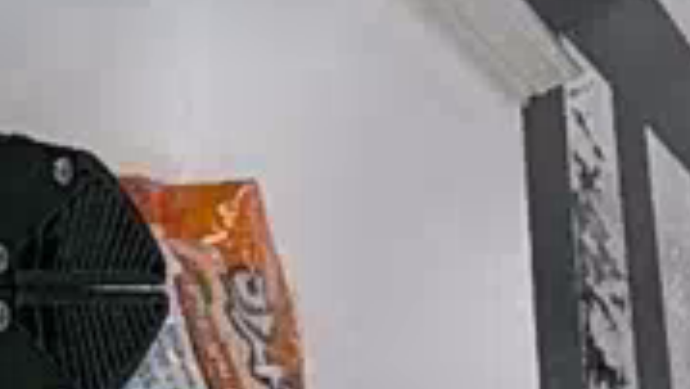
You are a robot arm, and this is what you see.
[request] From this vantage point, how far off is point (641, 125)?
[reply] 319.8 centimetres
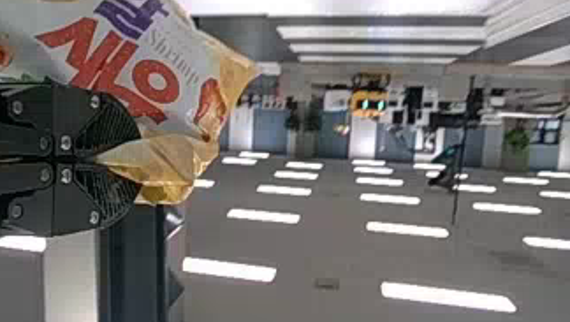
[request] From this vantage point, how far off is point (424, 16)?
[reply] 331.5 centimetres
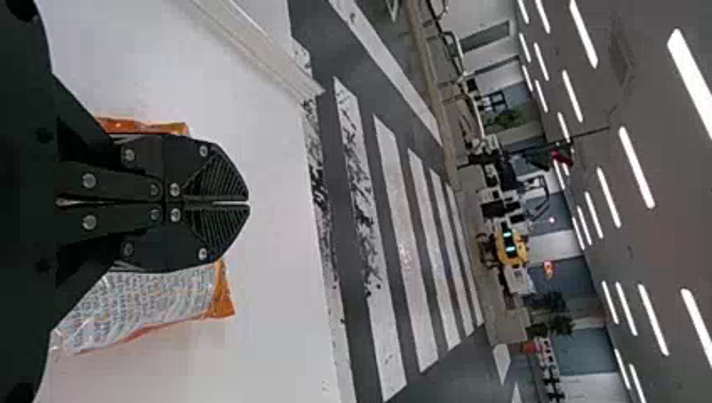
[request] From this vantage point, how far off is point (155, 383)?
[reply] 26.7 centimetres
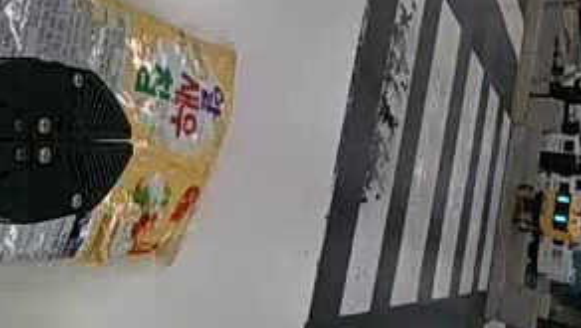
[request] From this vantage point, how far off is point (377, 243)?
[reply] 266.6 centimetres
